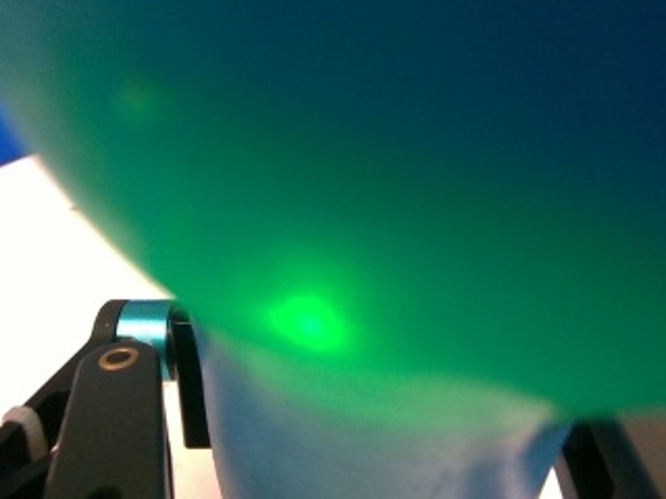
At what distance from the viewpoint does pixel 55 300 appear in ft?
0.73

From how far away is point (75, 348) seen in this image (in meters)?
0.20

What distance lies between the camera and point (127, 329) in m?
0.09

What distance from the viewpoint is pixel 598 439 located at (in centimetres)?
6.7

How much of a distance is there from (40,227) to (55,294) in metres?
0.06

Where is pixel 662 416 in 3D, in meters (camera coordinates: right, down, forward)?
(0.046, 0.024, 0.068)

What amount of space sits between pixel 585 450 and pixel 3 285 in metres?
0.27

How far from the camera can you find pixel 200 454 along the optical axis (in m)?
0.17

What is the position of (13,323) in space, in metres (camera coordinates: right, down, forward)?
(-0.160, 0.037, 0.212)

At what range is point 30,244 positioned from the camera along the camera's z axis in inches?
9.91

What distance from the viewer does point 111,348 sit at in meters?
0.07

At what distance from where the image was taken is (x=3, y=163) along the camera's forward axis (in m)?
0.31

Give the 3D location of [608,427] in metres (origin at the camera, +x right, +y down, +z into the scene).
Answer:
(0.038, 0.025, 0.067)

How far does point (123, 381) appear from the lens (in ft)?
0.22
